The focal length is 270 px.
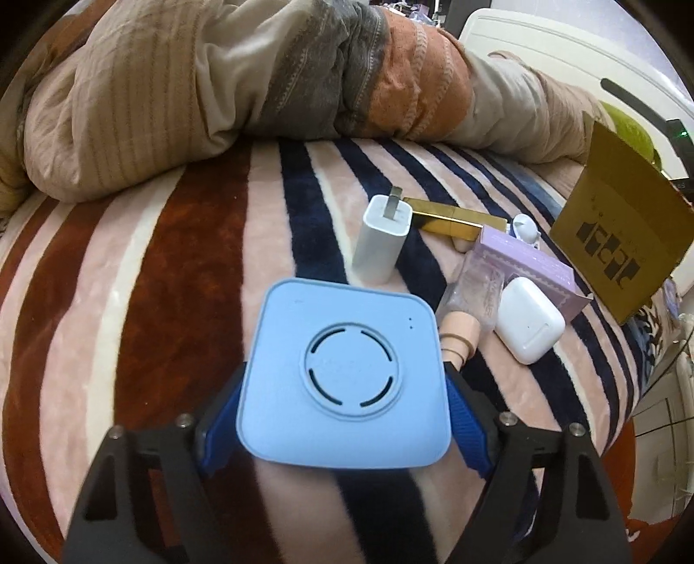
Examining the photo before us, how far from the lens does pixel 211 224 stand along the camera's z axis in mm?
174

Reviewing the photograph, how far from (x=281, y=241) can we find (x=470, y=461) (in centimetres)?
16.4

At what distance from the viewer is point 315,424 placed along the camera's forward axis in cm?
8.1

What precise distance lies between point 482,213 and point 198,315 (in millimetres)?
210

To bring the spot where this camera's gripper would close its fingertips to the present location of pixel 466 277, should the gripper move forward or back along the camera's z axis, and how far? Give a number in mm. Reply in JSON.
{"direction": "forward", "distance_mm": 25}

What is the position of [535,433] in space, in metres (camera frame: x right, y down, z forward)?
(0.062, 0.046, 0.062)

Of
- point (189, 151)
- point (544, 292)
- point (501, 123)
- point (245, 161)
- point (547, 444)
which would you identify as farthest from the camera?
point (501, 123)

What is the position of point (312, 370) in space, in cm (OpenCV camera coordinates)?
(-1.2, 2.8, 9.2)

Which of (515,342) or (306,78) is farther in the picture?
(306,78)

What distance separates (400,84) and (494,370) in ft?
1.086

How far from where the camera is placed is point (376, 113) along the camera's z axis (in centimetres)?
28.7

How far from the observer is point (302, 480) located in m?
0.091

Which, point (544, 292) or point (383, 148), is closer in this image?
point (544, 292)

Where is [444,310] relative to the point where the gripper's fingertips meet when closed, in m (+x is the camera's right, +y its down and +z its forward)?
(0.057, -0.025, 0.017)

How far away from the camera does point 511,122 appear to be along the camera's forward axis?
0.960ft

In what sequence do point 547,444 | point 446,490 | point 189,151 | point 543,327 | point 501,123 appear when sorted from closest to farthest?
1. point 547,444
2. point 446,490
3. point 543,327
4. point 189,151
5. point 501,123

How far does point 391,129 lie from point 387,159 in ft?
0.247

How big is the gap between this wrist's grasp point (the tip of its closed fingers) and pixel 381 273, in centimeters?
6.2

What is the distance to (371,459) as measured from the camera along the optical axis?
0.076m

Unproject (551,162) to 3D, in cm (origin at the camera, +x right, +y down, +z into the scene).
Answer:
(41.8, -26.7, 37.5)

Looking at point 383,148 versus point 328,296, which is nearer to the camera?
point 328,296

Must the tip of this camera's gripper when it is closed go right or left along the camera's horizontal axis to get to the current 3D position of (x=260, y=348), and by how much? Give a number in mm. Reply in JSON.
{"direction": "left", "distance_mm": 32}

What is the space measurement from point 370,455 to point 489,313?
107mm

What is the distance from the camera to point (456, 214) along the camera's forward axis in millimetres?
190

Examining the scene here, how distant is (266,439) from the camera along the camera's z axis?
0.075 m

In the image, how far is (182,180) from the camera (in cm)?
21.0

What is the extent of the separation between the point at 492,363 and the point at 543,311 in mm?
47
